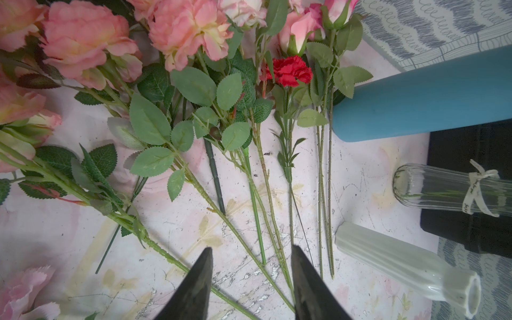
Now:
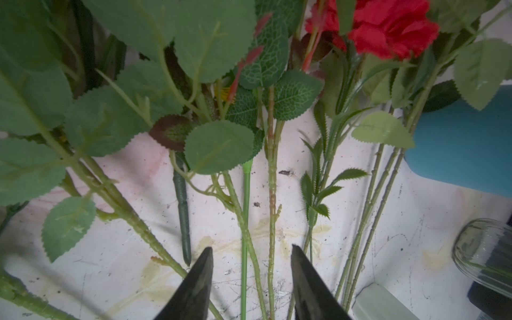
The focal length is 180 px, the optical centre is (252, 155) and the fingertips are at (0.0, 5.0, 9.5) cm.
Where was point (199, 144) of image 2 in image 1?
[228, 135]
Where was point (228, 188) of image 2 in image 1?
[241, 160]
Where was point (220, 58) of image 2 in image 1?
[231, 100]
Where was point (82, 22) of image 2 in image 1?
[168, 99]
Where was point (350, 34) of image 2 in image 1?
[278, 79]
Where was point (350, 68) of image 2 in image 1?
[285, 92]
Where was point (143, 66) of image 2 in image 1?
[203, 109]
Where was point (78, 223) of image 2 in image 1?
[179, 183]
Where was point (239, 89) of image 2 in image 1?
[236, 112]
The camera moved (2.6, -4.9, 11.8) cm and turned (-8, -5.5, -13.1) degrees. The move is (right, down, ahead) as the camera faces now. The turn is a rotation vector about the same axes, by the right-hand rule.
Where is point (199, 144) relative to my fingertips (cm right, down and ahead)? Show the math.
Same point in image 1: (228, 135)
Lens distortion: small
Corrected for the turn = (228, 135) rotated by (8, 5.5, 13.1) degrees = (253, 106)
Parallax in x = 253 - 199 = 54 px
Pixels from centre = 253 - 252 = 1 px
Depth = (focal length * move right - pixels from centre * move ahead) / parallax = (180 * 2.6 - 1 * 11.8) / 54 = (468 - 11.8) / 54 = 456.2 / 54 = 8.4 cm
Right of the camera = (x - centre x) * depth / focal length = (199 - 252) * 8.4 / 180 = -2.5 cm
Down from the camera = (y - centre y) * depth / focal length = (144 - 155) * 8.4 / 180 = -0.5 cm
Offset = (right, down, depth) - fingertips = (-2.5, -0.5, 8.4) - (0.0, 5.0, 9.5) = (-2.5, -5.5, -1.1) cm
Would closing now pinch that exact spot? no
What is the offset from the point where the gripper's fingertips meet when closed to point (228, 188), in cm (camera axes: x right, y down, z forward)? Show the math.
Same point in image 1: (241, 160)
Lens distortion: small
Corrected for the turn = (241, 160) rotated by (8, 5.5, 13.1) degrees = (260, 134)
Parallax in y = 134 - 188 = -54 px
Pixels from centre = 134 - 155 = -21 px
Depth = (focal length * move down - pixels from centre * move ahead) / parallax = (180 * (-4.9) - (-21) * 11.8) / (-54) = (-882 - (-247.8)) / (-54) = -634.2 / (-54) = 11.7 cm
Right of the camera ~ -1.5 cm
Down from the camera ~ 2.0 cm
Offset = (right, down, depth) - fingertips = (-1.5, 2.0, 11.7) - (0.0, 5.0, 9.5) = (-1.5, -3.0, 2.2) cm
Would closing now pinch that exact spot? no
